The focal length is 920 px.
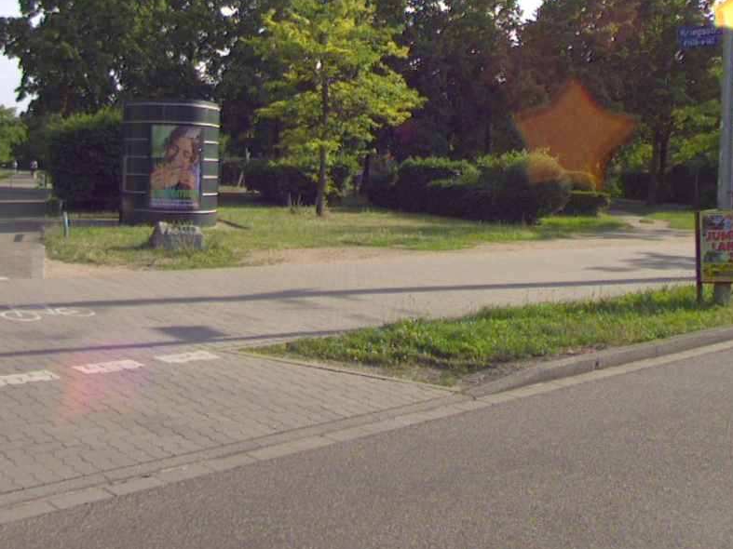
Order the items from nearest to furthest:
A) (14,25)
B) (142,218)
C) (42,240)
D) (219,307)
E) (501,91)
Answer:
1. (219,307)
2. (42,240)
3. (142,218)
4. (14,25)
5. (501,91)

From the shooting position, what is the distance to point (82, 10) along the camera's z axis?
37.7 meters

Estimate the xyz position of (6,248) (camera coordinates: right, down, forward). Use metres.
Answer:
(-5.46, -0.36, 13.55)

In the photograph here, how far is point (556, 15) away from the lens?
4649cm

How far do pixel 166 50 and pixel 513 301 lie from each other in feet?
122

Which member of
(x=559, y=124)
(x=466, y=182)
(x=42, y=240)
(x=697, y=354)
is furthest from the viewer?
(x=559, y=124)

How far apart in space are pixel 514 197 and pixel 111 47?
764 inches

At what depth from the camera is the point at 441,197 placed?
32499 millimetres

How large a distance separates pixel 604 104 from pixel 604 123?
87cm

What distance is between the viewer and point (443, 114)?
44020 millimetres

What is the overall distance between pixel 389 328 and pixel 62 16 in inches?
1382

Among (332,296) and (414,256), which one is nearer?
(332,296)

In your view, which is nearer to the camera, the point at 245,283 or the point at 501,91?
the point at 245,283

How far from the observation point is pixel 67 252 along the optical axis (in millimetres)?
13077

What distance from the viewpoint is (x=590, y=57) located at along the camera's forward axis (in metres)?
52.0

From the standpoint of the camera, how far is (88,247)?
45.1ft

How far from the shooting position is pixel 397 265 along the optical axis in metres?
13.8

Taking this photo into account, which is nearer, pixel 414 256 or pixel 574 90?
pixel 414 256

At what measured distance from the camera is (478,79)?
44.6 meters

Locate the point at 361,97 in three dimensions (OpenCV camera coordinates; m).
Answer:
(-0.14, -5.06, 27.22)

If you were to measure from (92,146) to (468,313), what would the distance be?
1707 cm

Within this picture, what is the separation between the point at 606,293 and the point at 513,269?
2816 millimetres

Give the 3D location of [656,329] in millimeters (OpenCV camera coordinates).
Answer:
(2732, 486, 9214)
